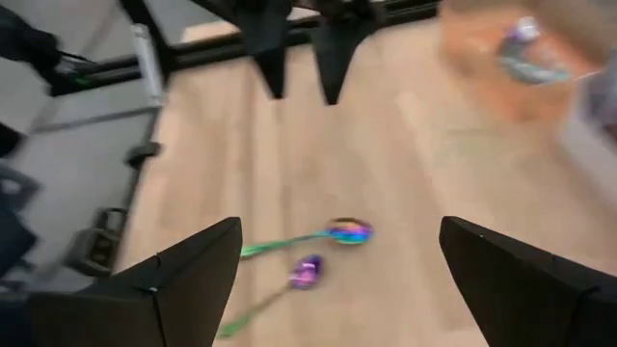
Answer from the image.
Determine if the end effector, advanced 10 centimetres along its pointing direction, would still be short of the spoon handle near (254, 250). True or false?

true

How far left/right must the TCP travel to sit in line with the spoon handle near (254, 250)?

left: 0.079 metres

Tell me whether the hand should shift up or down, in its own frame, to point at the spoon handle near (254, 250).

down

